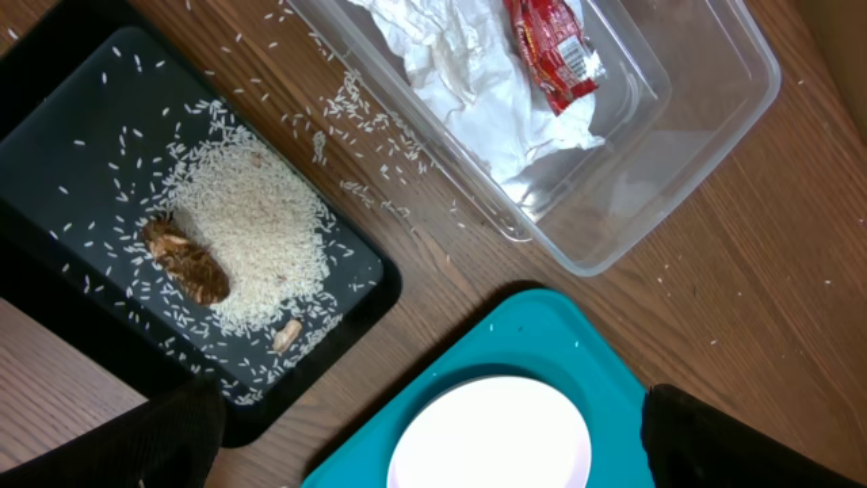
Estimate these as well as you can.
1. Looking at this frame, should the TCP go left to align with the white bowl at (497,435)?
no
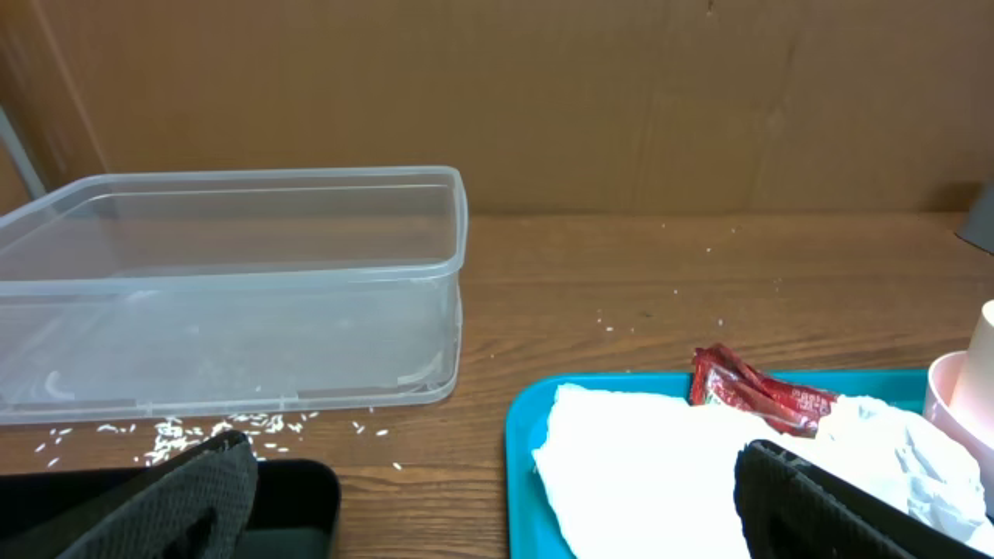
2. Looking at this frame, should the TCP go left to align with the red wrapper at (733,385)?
no
